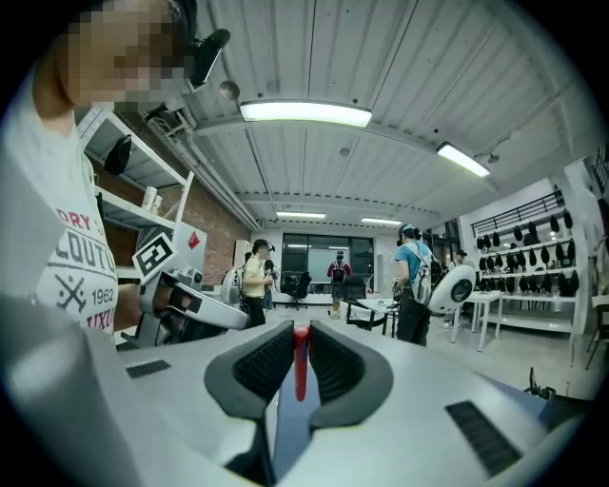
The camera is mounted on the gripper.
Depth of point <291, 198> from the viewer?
Close to 307.1 cm.

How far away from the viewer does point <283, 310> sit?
Looks like 378.4 cm.

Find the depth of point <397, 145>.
Its depth is about 156.5 cm.

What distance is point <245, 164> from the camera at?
About 217.1 cm from the camera.

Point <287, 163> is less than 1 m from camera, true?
No.

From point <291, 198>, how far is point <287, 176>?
Best guess: 59.3 cm.

